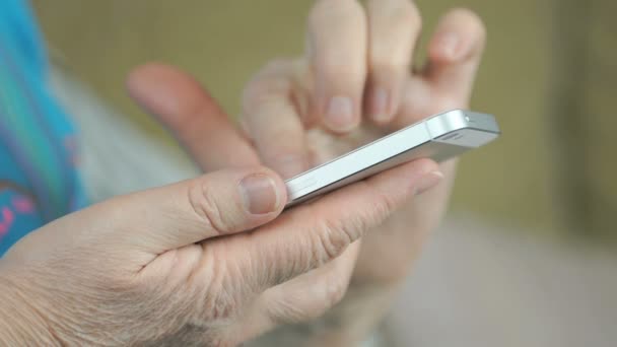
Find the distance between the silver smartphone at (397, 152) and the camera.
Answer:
11.8 in
